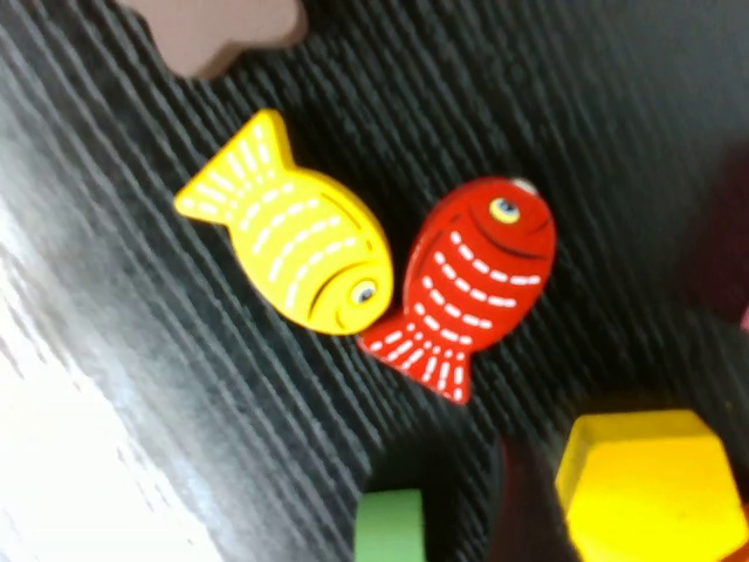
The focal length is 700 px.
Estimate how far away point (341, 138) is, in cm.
13.2
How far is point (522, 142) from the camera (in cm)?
13.1
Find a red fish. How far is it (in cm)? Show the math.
Pixel: (468, 282)
Opposite edges: (413, 378), (524, 185)
Apparent span = √((524 - 413)² + (378 - 185)²) = 223 px
True span ≈ 4.0 cm
Depth = focal length · true span / apparent span = 700 · 4.0 / 223 = 12.6 cm
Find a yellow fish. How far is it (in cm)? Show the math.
Pixel: (294, 251)
Opposite edges: (217, 152), (380, 315)
Apparent span = √((380 - 217)² + (315 - 152)²) = 231 px
True span ≈ 4.1 cm
Depth = focal length · true span / apparent span = 700 · 4.1 / 231 = 12.4 cm
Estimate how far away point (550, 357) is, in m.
0.141
